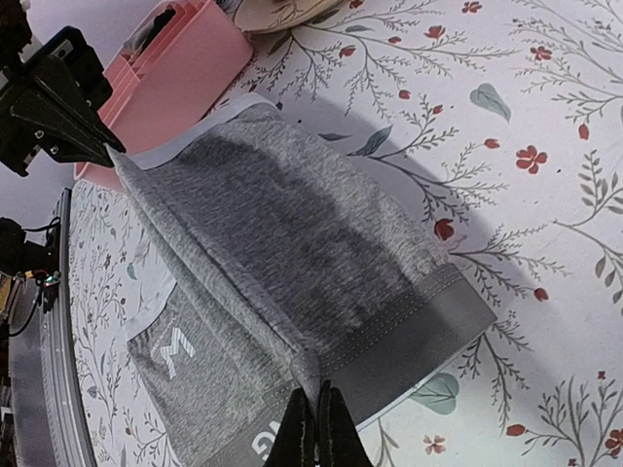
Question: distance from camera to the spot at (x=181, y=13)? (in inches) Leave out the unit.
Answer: 14.3

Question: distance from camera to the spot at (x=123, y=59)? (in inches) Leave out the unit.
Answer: 16.8

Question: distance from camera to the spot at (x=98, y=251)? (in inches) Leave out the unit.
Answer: 15.0

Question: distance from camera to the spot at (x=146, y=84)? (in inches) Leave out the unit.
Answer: 10.3

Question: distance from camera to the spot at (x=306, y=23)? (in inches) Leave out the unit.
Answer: 11.6

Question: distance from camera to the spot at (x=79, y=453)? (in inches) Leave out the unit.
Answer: 10.9

